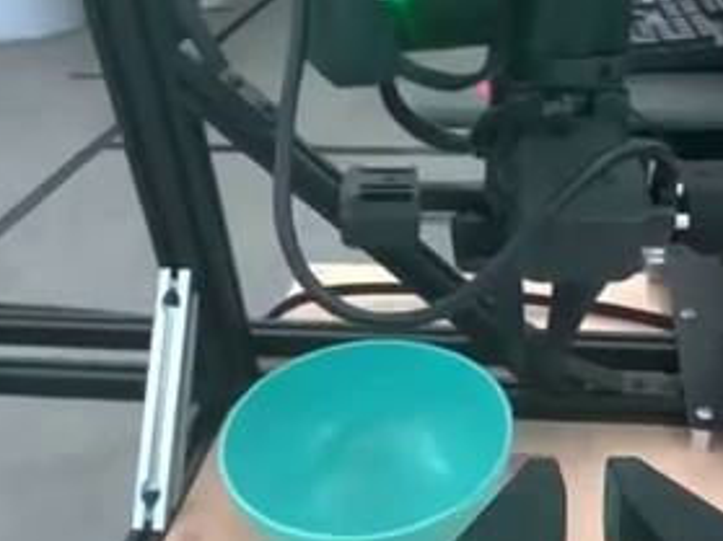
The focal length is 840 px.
Tell me: the spot at pixel (120, 301) or the spot at pixel (623, 418), which is nearer the camera?
Answer: The spot at pixel (623, 418)
what's the real distance the spot at pixel (623, 418) to the spot at pixel (86, 89)
Answer: 3413 millimetres
How far does the spot at pixel (708, 449) lie from the point of view of this shot?
Answer: 484 millimetres
Is the spot at pixel (690, 117) more in the foreground than the spot at pixel (384, 526)? Reply YES or NO.
Answer: NO
The spot at pixel (86, 89) is how far from the camera?
Answer: 3596 millimetres
Camera distance of the spot at pixel (32, 482)?
Answer: 1756 millimetres
The spot at pixel (708, 449) to the spot at pixel (690, 117), how far?
Answer: 371 millimetres
